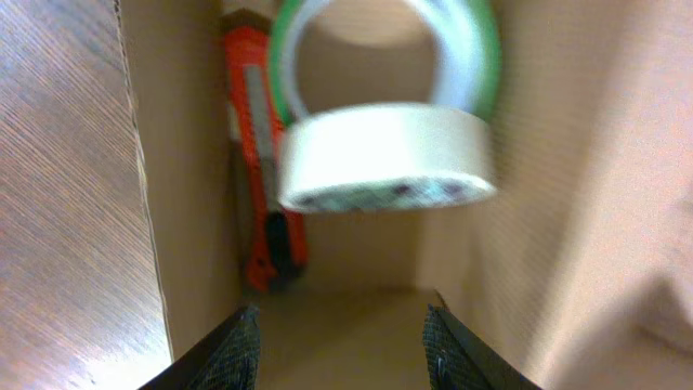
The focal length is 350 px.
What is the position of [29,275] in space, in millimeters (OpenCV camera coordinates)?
(-194, 50, 215)

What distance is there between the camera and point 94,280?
0.219m

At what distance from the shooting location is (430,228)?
217mm

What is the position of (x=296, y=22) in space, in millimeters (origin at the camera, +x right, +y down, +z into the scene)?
(-22, -82, 167)

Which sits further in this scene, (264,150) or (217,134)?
(264,150)

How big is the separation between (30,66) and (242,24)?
10.8 cm

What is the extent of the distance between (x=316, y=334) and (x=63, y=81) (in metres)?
0.188

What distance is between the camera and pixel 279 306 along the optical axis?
21.5 cm

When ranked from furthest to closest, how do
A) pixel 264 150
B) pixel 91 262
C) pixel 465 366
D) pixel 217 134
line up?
pixel 91 262 > pixel 264 150 > pixel 217 134 > pixel 465 366

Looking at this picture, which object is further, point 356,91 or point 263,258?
point 263,258

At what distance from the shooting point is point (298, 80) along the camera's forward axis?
0.184 meters

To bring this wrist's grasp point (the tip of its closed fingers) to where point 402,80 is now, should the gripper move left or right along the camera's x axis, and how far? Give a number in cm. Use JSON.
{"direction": "right", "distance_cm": 3.2}

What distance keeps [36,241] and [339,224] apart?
0.181 m

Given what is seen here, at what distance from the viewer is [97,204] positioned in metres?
0.201

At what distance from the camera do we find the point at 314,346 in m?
0.190

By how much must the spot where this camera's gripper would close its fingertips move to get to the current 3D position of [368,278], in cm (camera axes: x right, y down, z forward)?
(1.7, 2.0, 13.3)

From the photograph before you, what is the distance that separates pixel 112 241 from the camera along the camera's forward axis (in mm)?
210

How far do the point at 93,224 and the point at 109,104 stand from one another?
7.3 cm

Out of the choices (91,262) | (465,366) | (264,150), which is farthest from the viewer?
(91,262)

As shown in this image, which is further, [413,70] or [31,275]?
[31,275]

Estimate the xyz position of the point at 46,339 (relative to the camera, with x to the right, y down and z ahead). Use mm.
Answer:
(-198, 97, 232)

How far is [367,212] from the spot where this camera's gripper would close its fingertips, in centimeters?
12.1

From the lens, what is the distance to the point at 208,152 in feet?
0.519

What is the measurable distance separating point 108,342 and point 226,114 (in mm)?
182

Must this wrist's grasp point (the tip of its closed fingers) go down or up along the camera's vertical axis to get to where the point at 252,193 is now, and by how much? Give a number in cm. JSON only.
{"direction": "up", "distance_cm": 3.5}

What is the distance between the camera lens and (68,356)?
23.8 cm

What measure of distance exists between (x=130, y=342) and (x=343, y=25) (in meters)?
0.244
